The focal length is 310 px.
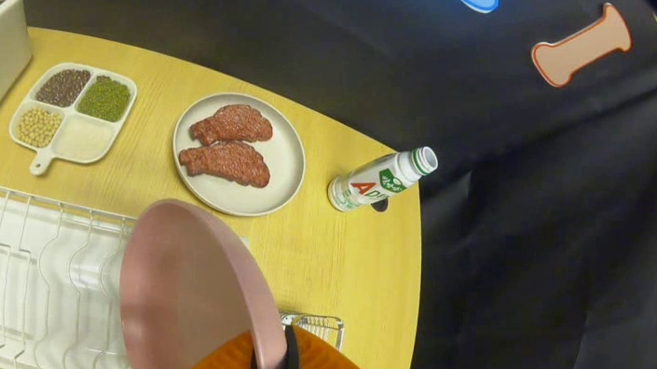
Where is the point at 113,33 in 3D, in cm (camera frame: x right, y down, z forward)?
(-33.2, -30.3, 34.9)

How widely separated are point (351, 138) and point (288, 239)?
0.283m

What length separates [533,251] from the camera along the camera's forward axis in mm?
644

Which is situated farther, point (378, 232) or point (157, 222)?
point (378, 232)

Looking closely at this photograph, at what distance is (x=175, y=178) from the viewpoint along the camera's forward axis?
355 mm

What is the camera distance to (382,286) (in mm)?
510

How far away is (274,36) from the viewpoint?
16.37 inches

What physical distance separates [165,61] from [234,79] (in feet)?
0.411

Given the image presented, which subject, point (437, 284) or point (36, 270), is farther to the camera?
point (437, 284)

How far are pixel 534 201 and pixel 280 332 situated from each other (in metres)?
0.809

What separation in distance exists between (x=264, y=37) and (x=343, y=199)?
1.041 feet

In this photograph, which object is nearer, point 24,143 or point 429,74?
point 24,143

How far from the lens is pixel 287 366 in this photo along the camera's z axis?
0.312 feet

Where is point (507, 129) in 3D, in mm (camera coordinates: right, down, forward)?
(422, -152, 615)

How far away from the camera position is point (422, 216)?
949 millimetres

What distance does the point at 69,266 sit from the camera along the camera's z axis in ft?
0.749

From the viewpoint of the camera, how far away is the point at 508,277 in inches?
26.30

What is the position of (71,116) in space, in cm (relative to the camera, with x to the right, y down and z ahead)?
(-31.4, -11.0, 27.4)

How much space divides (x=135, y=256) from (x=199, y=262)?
0.229ft

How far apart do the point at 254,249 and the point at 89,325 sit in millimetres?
241

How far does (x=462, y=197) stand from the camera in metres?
0.855

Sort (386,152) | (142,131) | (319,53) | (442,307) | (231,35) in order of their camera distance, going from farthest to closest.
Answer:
(442,307) → (386,152) → (319,53) → (231,35) → (142,131)

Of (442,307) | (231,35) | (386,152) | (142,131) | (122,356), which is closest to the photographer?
(122,356)
